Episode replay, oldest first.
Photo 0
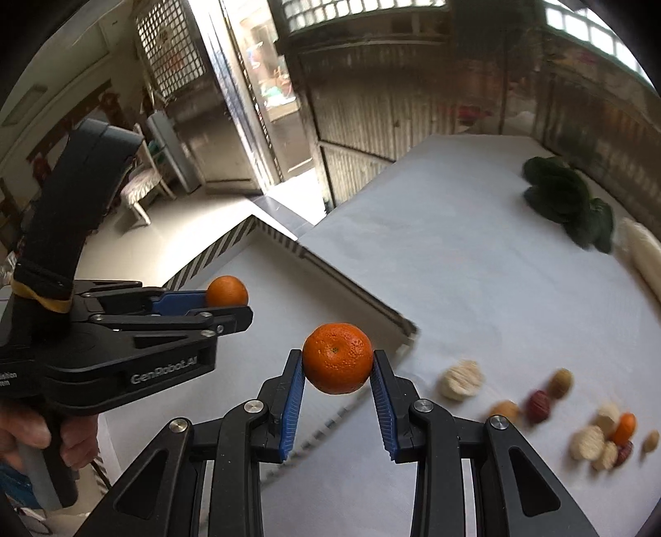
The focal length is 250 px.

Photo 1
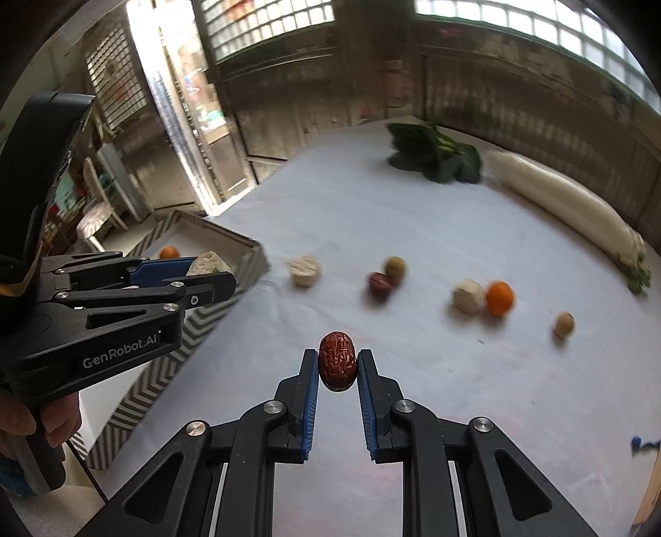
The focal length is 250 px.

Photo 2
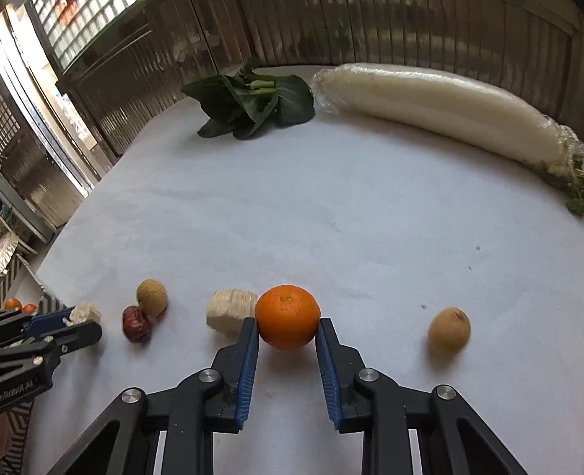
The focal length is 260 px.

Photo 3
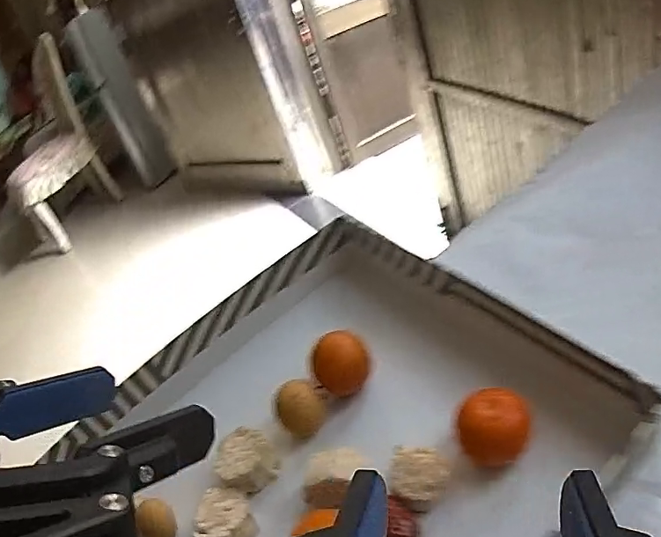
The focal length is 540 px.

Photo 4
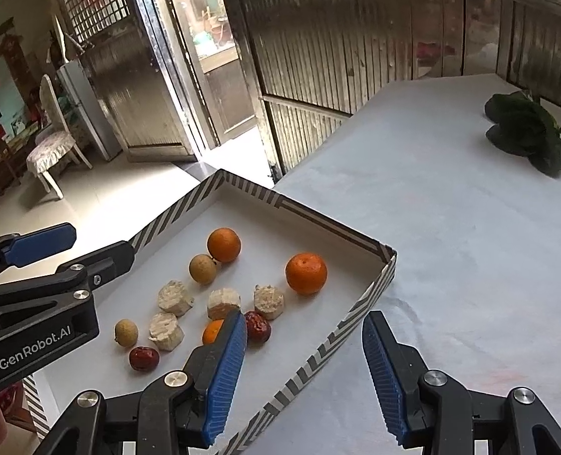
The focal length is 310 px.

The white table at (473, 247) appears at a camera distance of 24.4 centimetres.
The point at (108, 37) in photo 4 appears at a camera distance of 146.0 centimetres.
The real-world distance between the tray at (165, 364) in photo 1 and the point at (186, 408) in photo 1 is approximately 4.5 centimetres.
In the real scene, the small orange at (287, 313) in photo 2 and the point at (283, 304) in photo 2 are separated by 0.5 centimetres, point to point.
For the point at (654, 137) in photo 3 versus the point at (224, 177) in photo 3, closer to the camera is the point at (654, 137) in photo 3.
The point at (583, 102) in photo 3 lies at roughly 77.5 centimetres from the camera.
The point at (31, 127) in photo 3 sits 411.1 centimetres from the camera.
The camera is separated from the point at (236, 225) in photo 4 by 32.4 centimetres.
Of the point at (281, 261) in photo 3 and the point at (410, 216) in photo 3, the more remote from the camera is the point at (410, 216) in photo 3.
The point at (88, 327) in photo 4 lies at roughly 9.9 centimetres from the camera.
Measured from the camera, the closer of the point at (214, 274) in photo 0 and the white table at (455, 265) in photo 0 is the white table at (455, 265) in photo 0.
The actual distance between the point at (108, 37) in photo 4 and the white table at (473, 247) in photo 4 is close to 214.7 centimetres.
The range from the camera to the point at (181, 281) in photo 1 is 12.0 centimetres.
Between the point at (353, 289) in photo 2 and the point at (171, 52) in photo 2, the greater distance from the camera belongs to the point at (171, 52) in photo 2.
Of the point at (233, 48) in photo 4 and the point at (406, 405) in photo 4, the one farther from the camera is the point at (233, 48) in photo 4.
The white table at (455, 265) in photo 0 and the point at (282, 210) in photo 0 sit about 159.8 centimetres from each other.
